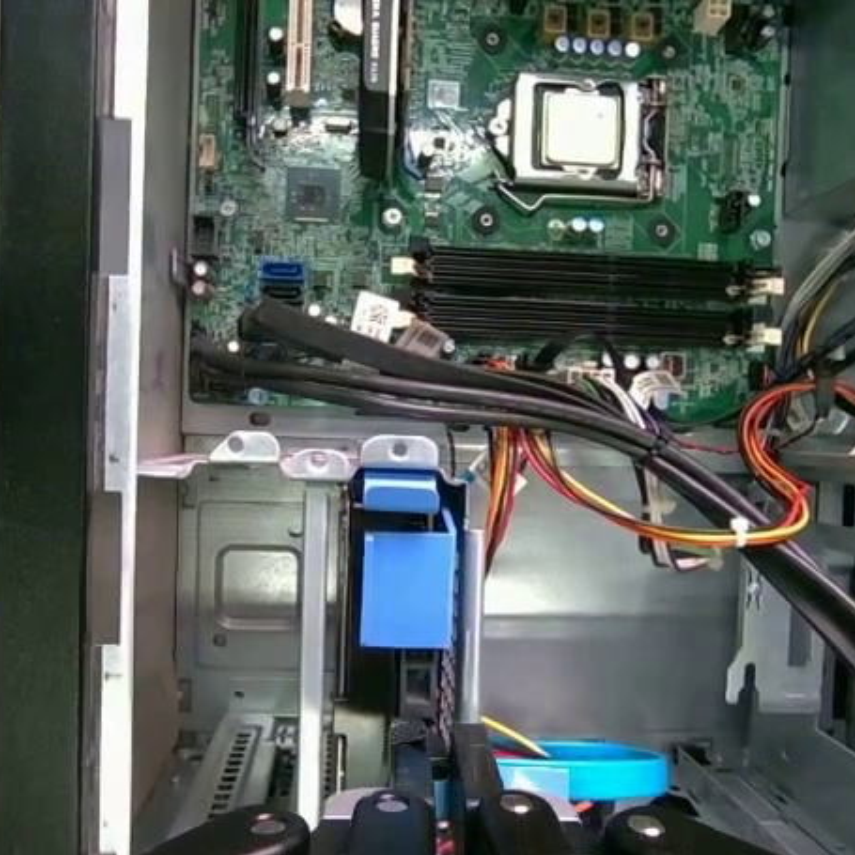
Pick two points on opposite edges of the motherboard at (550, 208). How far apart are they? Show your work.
Physical size ≈ 24.5 cm
Endpoints: (191, 205), (775, 210)
Size in the image = √((775 − 191)² + (210 − 205)²) = 584 px
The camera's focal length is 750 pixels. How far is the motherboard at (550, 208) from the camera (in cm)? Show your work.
Depth = focal length × physical size ÷ size in the image = 750 × 24.5 ÷ 584 = 31.5 cm
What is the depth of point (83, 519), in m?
0.146
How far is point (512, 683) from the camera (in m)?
0.328
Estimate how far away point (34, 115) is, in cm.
14.3
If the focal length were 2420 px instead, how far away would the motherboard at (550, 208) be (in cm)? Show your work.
Depth = focal length × physical size ÷ size in the image = 2420 × 24.5 ÷ 584 = 101.5 cm
